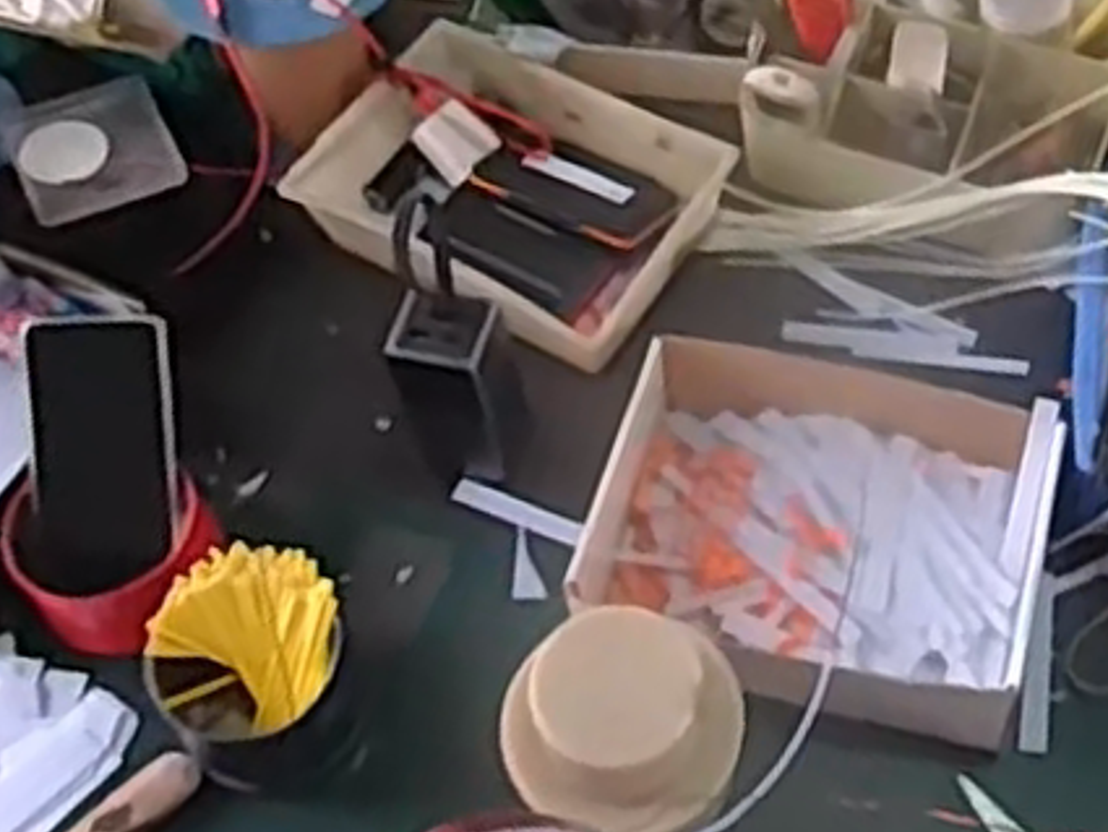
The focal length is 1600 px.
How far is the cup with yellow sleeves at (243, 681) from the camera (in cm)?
84.0
